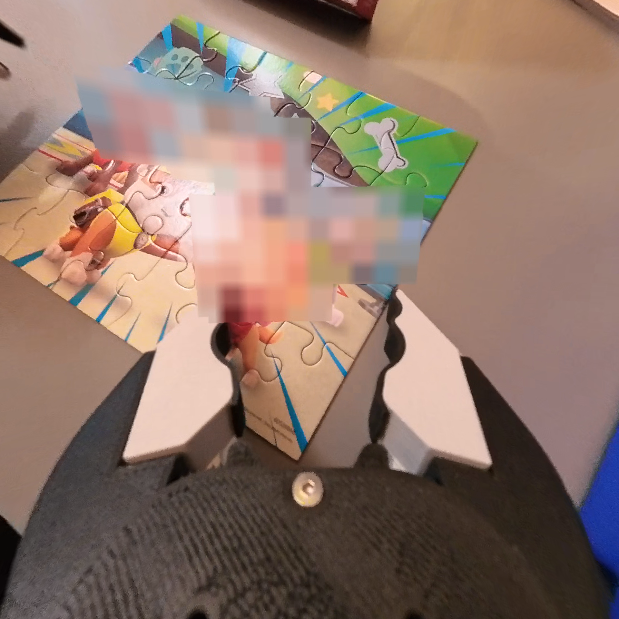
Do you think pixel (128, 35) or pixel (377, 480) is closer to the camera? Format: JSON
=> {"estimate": "pixel (377, 480)"}
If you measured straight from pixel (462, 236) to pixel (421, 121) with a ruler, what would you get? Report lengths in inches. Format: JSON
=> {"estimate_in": 3.7}
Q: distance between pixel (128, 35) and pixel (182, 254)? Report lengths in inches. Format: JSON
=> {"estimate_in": 8.3}
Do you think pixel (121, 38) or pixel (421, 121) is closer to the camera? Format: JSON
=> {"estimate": "pixel (421, 121)"}
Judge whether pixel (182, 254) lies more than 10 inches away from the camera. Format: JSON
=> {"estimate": false}
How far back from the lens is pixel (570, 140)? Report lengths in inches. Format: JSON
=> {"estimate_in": 6.9}
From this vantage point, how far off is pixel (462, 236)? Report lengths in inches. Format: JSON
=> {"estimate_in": 6.4}
